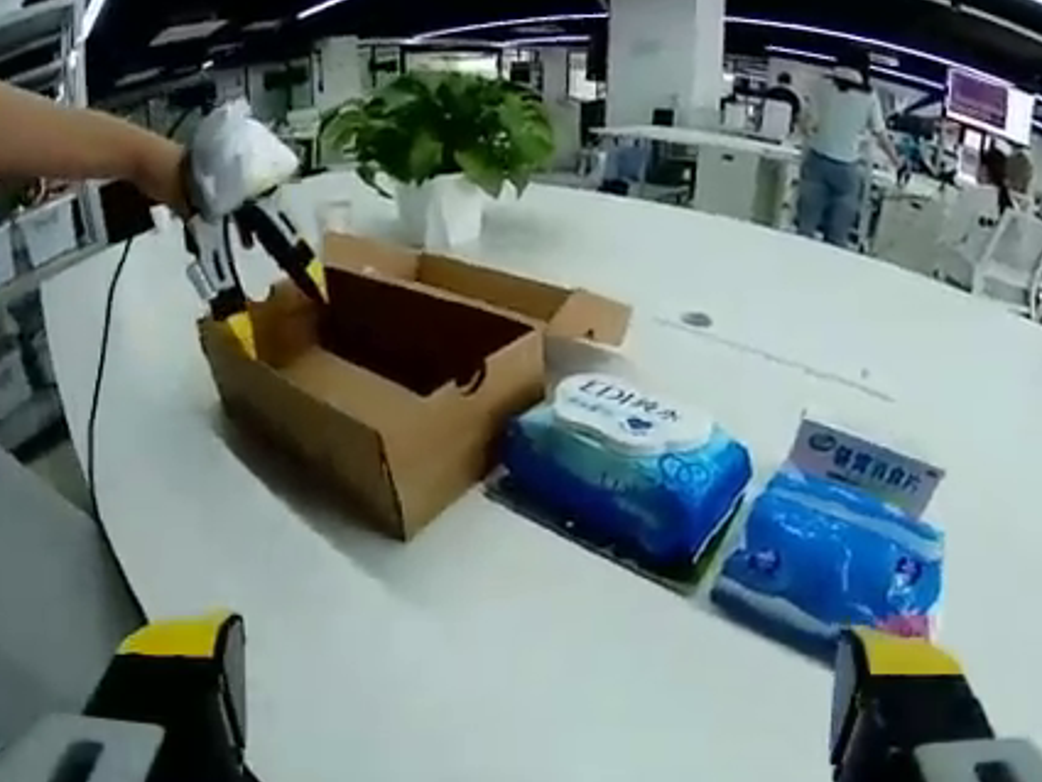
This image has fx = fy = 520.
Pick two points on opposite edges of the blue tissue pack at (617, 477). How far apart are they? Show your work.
True size ≈ 10.2 cm
Endpoints: (590, 542), (653, 396)
Size in pixels = √((653 - 590)² + (542 - 396)²) = 159 px
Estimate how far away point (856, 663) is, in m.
0.08
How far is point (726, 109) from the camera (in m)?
4.77
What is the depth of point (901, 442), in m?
0.30
